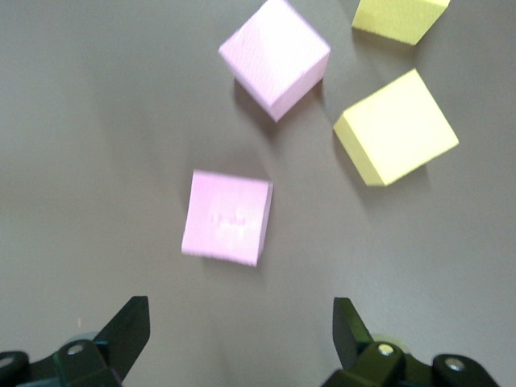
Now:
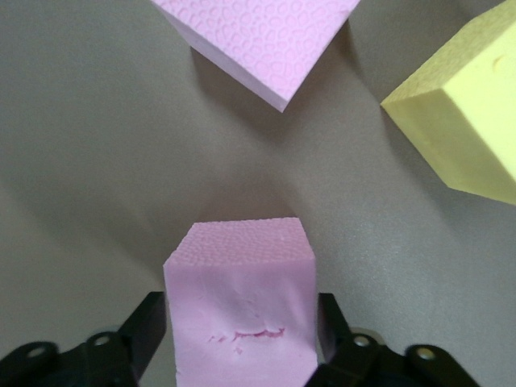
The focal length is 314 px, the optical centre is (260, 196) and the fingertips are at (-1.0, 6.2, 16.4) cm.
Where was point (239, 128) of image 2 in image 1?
[251, 126]
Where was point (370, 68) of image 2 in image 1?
[331, 107]
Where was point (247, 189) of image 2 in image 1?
[248, 160]
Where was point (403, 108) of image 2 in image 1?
[338, 128]
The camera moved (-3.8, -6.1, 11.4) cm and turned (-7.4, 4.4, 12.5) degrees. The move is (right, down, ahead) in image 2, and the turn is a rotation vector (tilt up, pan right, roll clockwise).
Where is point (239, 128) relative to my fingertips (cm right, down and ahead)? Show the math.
Match in image 1: (251, 126)
Lens distortion: small
With the camera's turn undone = (251, 126) rotated by (7.4, -4.4, -12.5) degrees = (206, 88)
Parallax in y = 88 − 128 = -40 px
Pixels from centre = 88 − 196 = -108 px
Depth = (focal length × move down − pixels from centre × move ahead) ÷ parallax = (314 × (-6.1) − (-108) × 11.4) ÷ (-40) = (-1915.4 − (-1231.2)) ÷ (-40) = -684.2 ÷ (-40) = 17.1 cm
Right of the camera = (x − centre x) × depth ÷ focal length = (239 − 260) × 17.1 ÷ 314 = -1.1 cm
Down from the camera = (y − centre y) × depth ÷ focal length = (128 − 196) × 17.1 ÷ 314 = -3.7 cm
Offset = (right, down, depth) − fingertips = (-1.1, -3.7, 17.1) − (-1.0, 6.2, 16.4) = (-0.1, -9.9, 0.7) cm
If I closed now, would that point be between the fingertips? no
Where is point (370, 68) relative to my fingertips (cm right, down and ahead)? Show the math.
Match in image 1: (331, 107)
Lens distortion: small
With the camera's turn undone = (331, 107) rotated by (7.4, -4.4, -12.5) degrees = (283, 52)
Parallax in x = 283 − 370 = -87 px
Pixels from centre = 283 − 260 = 23 px
Depth = (focal length × move right − pixels from centre × move ahead) ÷ parallax = (314 × (-3.8) − 23 × 11.4) ÷ (-87) = (-1193.2 − 262.2) ÷ (-87) = -1455.4 ÷ (-87) = 16.7 cm
Right of the camera = (x − centre x) × depth ÷ focal length = (370 − 260) × 16.7 ÷ 314 = 5.9 cm
Down from the camera = (y − centre y) × depth ÷ focal length = (68 − 196) × 16.7 ÷ 314 = -6.8 cm
Offset = (right, down, depth) − fingertips = (5.9, -6.8, 16.7) − (-1.0, 6.2, 16.4) = (6.9, -13.0, 0.3) cm
If I closed now, would that point be between the fingertips? no
